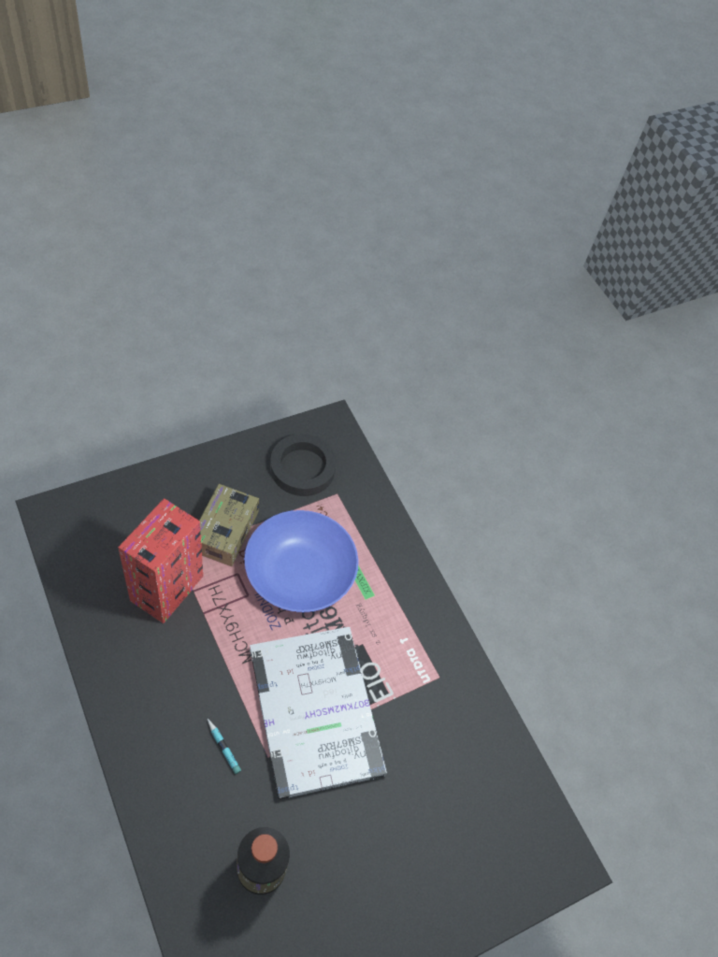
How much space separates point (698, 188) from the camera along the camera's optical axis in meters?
2.31

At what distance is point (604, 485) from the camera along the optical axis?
239.4cm

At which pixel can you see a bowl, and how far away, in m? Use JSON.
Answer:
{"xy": [301, 561], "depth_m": 1.463}

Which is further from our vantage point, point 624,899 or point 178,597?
point 624,899

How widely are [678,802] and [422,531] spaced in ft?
2.70

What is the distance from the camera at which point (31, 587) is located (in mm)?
2065

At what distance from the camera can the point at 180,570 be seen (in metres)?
1.33

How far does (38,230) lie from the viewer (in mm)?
2646

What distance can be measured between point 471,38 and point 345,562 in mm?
2665

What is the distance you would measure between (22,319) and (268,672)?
153.3 centimetres

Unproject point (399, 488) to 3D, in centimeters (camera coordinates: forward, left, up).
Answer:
(231.7, -10.2, -2.5)

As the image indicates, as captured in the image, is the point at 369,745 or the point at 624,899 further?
the point at 624,899

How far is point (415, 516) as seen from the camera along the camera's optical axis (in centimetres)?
227.9

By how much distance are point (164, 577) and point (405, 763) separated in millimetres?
433

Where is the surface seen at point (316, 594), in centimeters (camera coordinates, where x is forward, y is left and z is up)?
(143.3, 6.6, -18.1)

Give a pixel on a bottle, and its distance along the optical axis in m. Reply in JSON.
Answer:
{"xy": [263, 860], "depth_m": 1.095}

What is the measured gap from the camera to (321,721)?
1.32 meters

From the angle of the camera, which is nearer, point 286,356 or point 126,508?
point 126,508

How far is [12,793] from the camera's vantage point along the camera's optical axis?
1829mm
